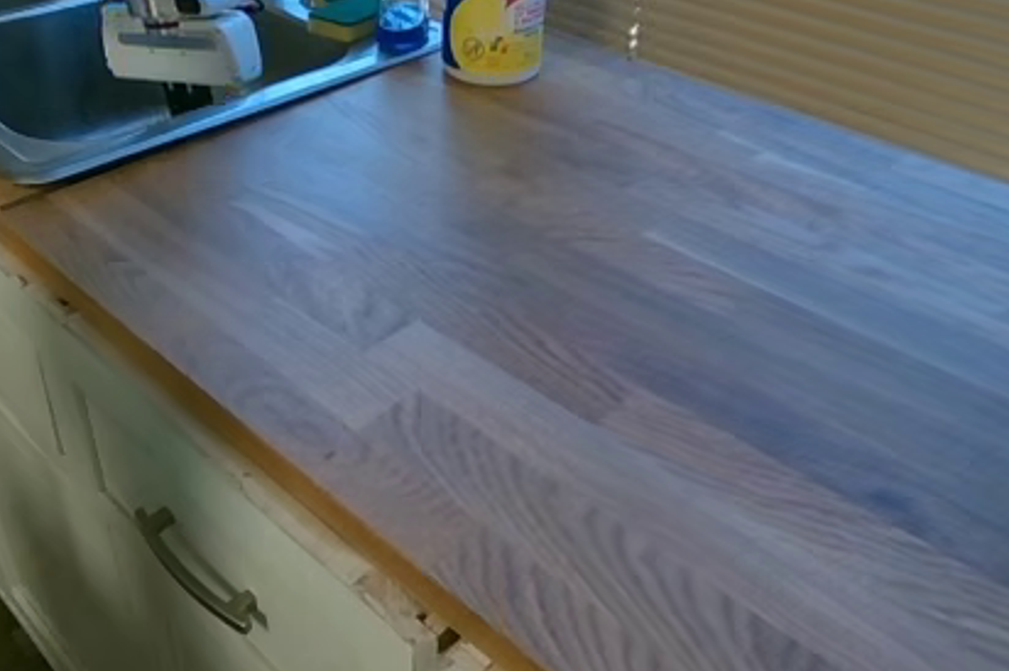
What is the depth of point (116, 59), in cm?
108.5
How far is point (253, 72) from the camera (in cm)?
100.9
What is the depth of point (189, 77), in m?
1.038
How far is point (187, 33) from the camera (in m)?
1.012
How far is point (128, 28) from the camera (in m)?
1.054
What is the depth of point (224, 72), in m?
1.009
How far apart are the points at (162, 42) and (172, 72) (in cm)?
3.2
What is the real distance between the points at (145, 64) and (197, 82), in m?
0.072
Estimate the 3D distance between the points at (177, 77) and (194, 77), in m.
0.026
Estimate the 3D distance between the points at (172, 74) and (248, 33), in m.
0.109
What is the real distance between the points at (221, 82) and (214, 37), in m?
0.047
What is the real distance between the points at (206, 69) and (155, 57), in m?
0.073
